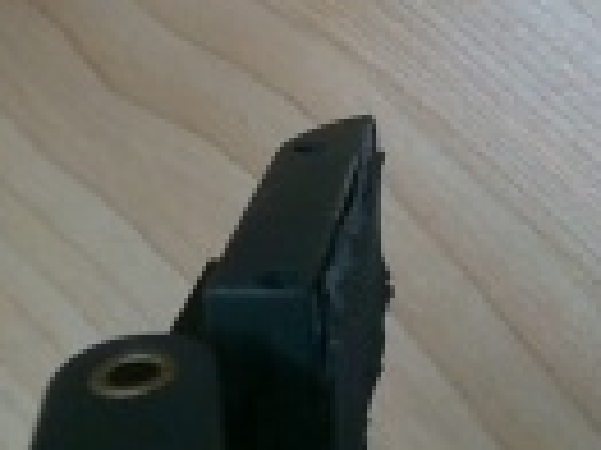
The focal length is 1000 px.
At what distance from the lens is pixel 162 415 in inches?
2.67

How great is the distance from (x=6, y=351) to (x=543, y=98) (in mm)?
96

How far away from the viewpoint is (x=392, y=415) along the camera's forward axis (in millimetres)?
157

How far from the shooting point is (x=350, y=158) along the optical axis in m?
0.095

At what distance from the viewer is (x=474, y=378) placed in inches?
6.11

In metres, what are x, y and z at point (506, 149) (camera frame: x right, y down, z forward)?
(0.034, -0.012, 0.163)

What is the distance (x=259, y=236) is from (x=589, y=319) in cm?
8.8

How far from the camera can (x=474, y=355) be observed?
6.15 inches

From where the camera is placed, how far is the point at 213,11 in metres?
0.180

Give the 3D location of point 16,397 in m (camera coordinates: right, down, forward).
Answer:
(-0.043, 0.026, 0.169)

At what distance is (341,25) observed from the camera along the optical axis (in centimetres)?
17.5

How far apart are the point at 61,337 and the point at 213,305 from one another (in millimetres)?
101

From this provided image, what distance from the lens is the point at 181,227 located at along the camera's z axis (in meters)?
0.171

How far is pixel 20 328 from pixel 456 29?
8.6cm

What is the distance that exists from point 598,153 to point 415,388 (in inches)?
1.89

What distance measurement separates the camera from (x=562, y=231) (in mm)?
158

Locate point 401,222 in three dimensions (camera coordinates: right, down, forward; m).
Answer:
(0.017, 0.000, 0.164)
